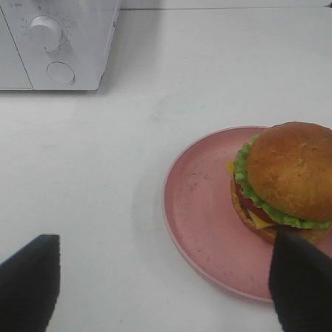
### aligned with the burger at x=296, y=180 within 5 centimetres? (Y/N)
N

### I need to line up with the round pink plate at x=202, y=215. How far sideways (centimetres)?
4.5 centimetres right

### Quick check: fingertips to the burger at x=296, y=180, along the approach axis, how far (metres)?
about 0.182 metres

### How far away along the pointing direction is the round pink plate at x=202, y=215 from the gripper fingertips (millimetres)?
about 244 millimetres

